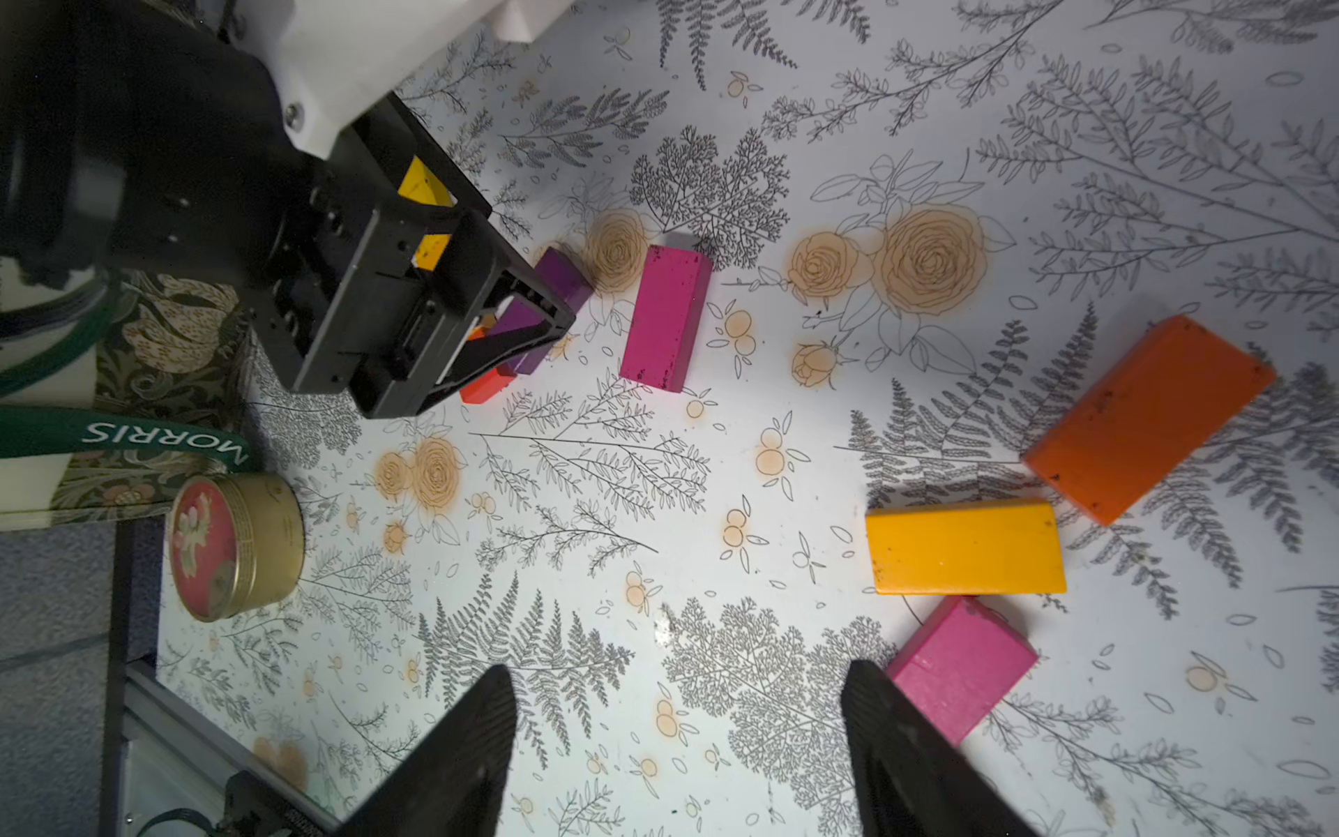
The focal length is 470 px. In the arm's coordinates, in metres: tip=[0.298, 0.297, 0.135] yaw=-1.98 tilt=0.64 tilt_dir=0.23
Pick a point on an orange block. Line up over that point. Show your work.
Orange block: pixel (1183, 381)
Going straight down, the gripper lands at: (793, 555)
Error right in the picture ≈ 0.124 m
Error up in the picture ≈ 0.064 m
Picture right, in the arm's axes = (cos(yaw), sin(yaw)) = (cos(-1.98), sin(-1.98)) = (-0.398, -0.917)
Picture up, in the arm's axes = (-sin(yaw), cos(yaw)) = (0.917, -0.398)
Move = error right * picture right + error up * picture up = 0.124 * (-0.398, -0.917) + 0.064 * (0.917, -0.398) = (0.009, -0.139) m
New position = tip + move = (0.298, 0.297) + (0.009, -0.139) = (0.307, 0.158) m
Distance to move = sqrt(0.009^2 + (-0.139)^2) = 0.139 m
Already lined up (within 0.02 m)? 0.139 >= 0.02, so no
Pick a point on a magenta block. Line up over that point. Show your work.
Magenta block: pixel (964, 658)
Going straight down, the gripper lands at: (793, 555)
Error right in the picture ≈ 0.064 m
Error up in the picture ≈ -0.026 m
Picture right, in the arm's axes = (cos(yaw), sin(yaw)) = (cos(-1.98), sin(-1.98)) = (-0.398, -0.917)
Picture up, in the arm's axes = (-sin(yaw), cos(yaw)) = (0.917, -0.398)
Move = error right * picture right + error up * picture up = 0.064 * (-0.398, -0.917) + (-0.026) * (0.917, -0.398) = (-0.049, -0.048) m
New position = tip + move = (0.298, 0.297) + (-0.049, -0.048) = (0.249, 0.249) m
Distance to move = sqrt((-0.049)^2 + (-0.048)^2) = 0.069 m
Already lined up (within 0.02 m)? 0.069 >= 0.02, so no
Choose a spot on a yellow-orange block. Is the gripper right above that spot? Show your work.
Yellow-orange block: pixel (973, 547)
Going straight down, the gripper lands at: (793, 555)
Error right in the picture ≈ 0.066 m
Error up in the picture ≈ 0.011 m
Picture right, in the arm's axes = (cos(yaw), sin(yaw)) = (cos(-1.98), sin(-1.98)) = (-0.398, -0.917)
Picture up, in the arm's axes = (-sin(yaw), cos(yaw)) = (0.917, -0.398)
Move = error right * picture right + error up * picture up = 0.066 * (-0.398, -0.917) + 0.011 * (0.917, -0.398) = (-0.016, -0.065) m
New position = tip + move = (0.298, 0.297) + (-0.016, -0.065) = (0.282, 0.232) m
Distance to move = sqrt((-0.016)^2 + (-0.065)^2) = 0.067 m
Lined up (within 0.02 m)? 0.067 >= 0.02, so no
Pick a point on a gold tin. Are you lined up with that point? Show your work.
Gold tin: pixel (234, 521)
Going straight down, the gripper lands at: (793, 555)
Error right in the picture ≈ -0.366 m
Error up in the picture ≈ -0.006 m, after correcting for the viewing angle (in raw pixels, the point is above the landing spot)
Picture right, in the arm's axes = (cos(yaw), sin(yaw)) = (cos(-1.98), sin(-1.98)) = (-0.398, -0.917)
Picture up, in the arm's axes = (-sin(yaw), cos(yaw)) = (0.917, -0.398)
Move = error right * picture right + error up * picture up = -0.366 * (-0.398, -0.917) + (-0.006) * (0.917, -0.398) = (0.140, 0.338) m
New position = tip + move = (0.298, 0.297) + (0.140, 0.338) = (0.438, 0.635) m
Distance to move = sqrt(0.140^2 + 0.338^2) = 0.366 m
Lined up (within 0.02 m)? 0.366 >= 0.02, so no
